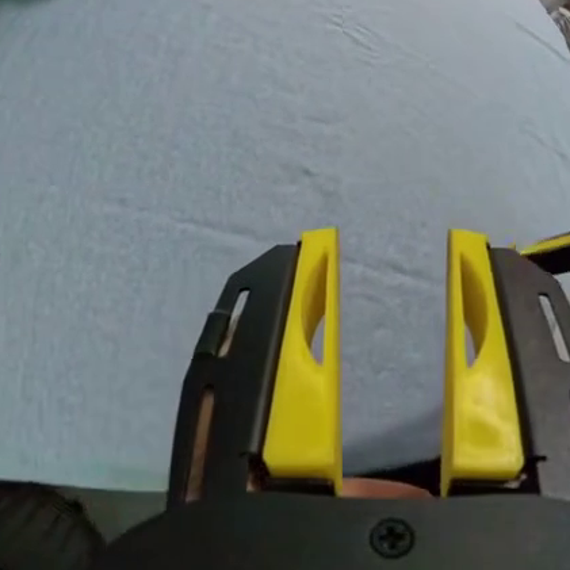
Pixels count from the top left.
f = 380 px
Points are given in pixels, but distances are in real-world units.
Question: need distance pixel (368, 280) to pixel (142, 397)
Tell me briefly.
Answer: Looks like 0.172 m.

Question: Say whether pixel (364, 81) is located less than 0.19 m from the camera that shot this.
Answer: no

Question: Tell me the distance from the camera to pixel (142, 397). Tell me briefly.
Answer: It's 0.223 m away.

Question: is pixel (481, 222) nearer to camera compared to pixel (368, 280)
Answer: no

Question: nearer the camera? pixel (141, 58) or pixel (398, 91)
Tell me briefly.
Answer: I'd say pixel (141, 58).

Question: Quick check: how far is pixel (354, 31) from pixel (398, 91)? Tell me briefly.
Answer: 0.083 m or so.

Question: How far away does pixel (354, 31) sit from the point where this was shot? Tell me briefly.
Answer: About 0.340 m.

